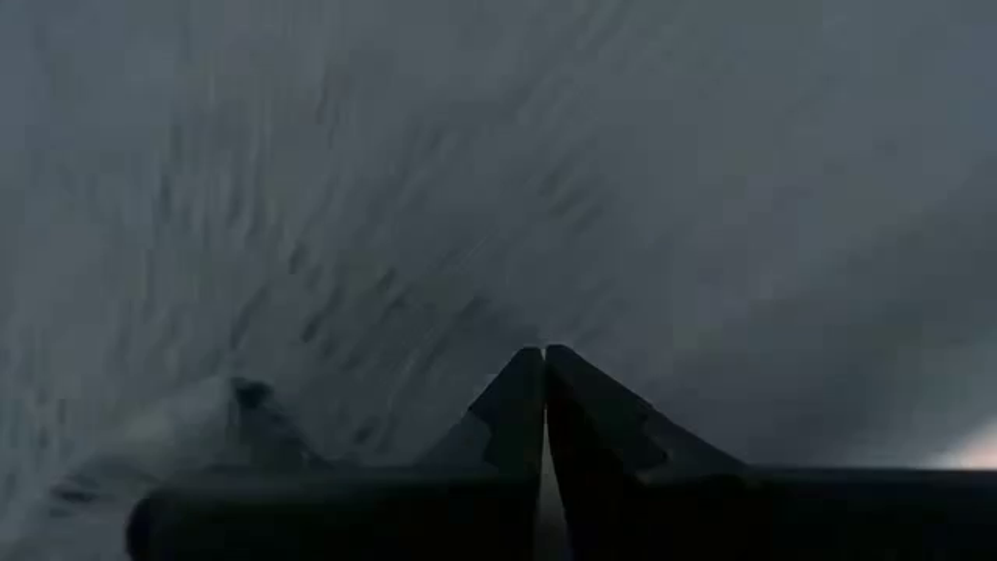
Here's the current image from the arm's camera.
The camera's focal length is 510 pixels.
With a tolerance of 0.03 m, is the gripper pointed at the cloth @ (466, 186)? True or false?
False

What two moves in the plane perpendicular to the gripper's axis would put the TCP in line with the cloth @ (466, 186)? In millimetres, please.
left: 18, up: 38

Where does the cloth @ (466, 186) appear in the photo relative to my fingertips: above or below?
Above

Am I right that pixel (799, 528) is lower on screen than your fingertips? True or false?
True

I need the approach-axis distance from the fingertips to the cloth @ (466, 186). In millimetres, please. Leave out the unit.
16

